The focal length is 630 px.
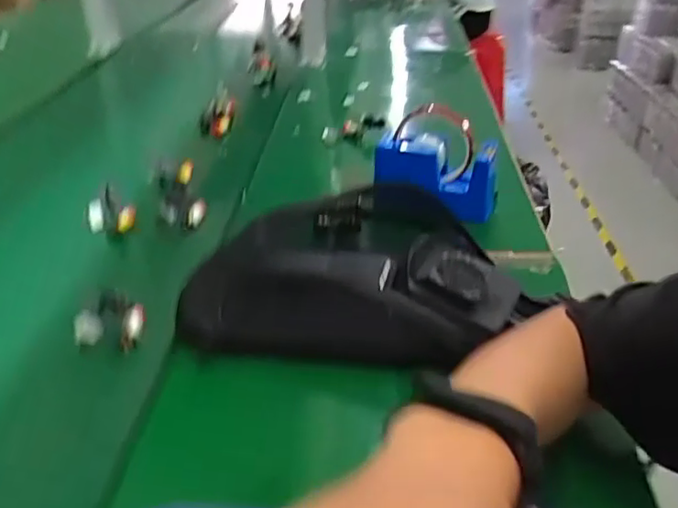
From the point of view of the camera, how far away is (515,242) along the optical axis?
163.3 centimetres

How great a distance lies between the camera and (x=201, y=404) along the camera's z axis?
20.27 inches

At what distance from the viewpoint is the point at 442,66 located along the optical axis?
1.297 m

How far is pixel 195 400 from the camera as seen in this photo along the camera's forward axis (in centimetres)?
51.4

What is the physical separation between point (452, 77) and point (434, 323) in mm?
964

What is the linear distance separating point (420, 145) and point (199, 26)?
1960 millimetres

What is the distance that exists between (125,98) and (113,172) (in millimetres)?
192

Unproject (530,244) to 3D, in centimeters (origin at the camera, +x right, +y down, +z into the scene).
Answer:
(49.8, -2.4, 164.1)

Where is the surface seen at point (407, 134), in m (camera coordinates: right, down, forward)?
(0.076, -0.133, 0.699)

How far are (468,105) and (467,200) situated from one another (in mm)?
794

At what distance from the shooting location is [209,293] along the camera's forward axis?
1.673 ft

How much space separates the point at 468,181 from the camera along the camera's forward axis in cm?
70.9

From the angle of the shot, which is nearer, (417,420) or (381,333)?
(417,420)

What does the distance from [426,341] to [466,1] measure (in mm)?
2439

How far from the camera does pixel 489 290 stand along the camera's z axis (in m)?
0.483

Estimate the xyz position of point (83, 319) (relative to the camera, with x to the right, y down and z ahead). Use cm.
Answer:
(-21.1, 5.4, 53.0)

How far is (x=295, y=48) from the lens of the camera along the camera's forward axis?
1.522m

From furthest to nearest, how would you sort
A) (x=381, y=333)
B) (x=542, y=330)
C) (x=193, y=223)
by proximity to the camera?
(x=193, y=223) > (x=381, y=333) > (x=542, y=330)

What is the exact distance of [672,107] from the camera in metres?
2.563

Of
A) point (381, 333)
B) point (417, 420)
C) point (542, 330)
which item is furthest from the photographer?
point (381, 333)

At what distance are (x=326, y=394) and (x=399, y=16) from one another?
5.173ft

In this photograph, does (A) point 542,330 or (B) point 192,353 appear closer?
(A) point 542,330

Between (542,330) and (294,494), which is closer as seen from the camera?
(542,330)
